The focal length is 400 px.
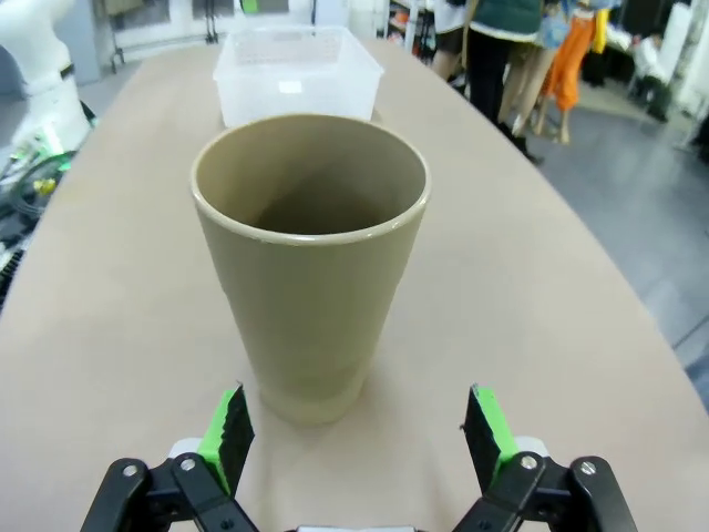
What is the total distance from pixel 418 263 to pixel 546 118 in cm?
319.3

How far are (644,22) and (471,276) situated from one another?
19.824 ft

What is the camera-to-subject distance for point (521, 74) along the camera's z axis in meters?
1.95

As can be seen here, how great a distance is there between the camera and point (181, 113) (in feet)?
1.67

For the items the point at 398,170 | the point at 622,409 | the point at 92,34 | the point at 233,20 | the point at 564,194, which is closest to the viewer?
the point at 398,170

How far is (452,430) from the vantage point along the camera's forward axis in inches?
9.41

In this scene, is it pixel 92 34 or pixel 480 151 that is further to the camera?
pixel 92 34

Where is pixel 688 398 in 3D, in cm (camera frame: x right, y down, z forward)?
(29.5, 10.6, 25.5)

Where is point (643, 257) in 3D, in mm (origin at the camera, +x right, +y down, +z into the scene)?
(1587, -117, 1814)

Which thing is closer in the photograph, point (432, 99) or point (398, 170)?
point (398, 170)

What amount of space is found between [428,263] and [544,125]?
3.03 meters

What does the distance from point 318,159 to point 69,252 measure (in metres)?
0.28

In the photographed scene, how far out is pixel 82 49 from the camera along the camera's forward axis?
2.52m

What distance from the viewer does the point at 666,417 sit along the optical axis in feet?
0.80

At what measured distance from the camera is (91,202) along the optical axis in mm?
364

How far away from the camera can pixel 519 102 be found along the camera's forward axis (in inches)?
81.50

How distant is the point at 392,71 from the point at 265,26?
11.312 ft

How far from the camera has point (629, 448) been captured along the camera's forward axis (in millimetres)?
228

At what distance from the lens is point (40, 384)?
0.22 m

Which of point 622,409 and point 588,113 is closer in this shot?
point 622,409

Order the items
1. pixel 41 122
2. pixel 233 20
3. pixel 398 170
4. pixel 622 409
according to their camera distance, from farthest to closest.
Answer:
pixel 233 20 > pixel 41 122 > pixel 622 409 > pixel 398 170

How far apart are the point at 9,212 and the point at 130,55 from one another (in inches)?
143.15

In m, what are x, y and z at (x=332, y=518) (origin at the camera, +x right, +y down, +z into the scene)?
(-0.012, 0.133, 0.197)
